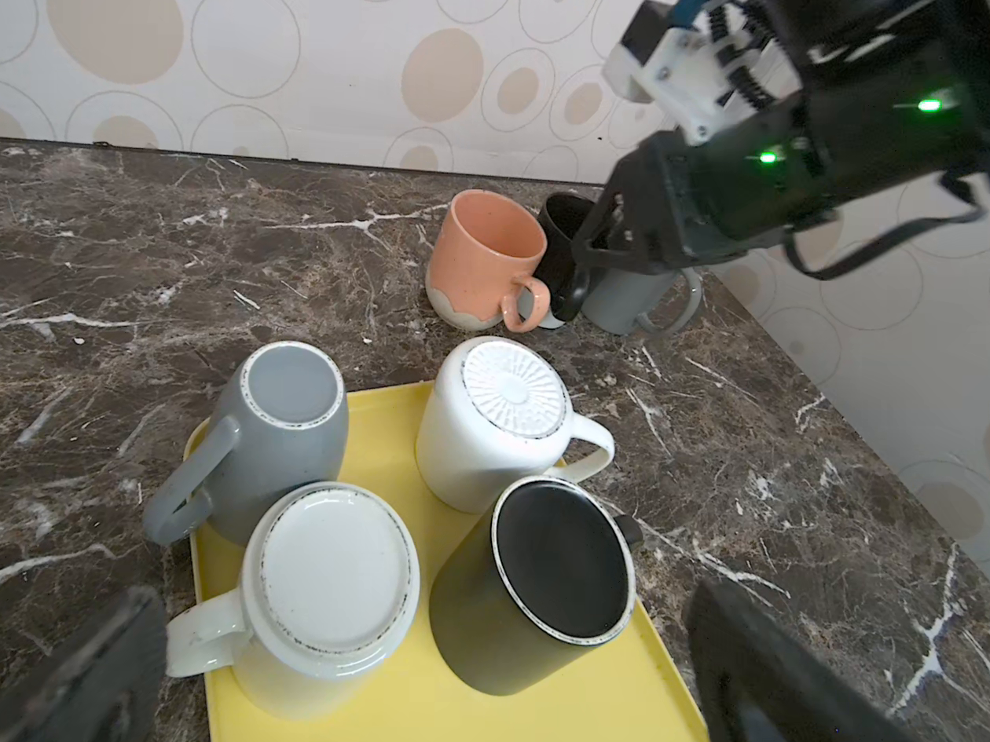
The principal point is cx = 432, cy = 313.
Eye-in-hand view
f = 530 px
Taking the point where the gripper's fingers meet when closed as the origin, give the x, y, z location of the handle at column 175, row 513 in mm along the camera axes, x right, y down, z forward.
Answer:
(-127, 41, 173)
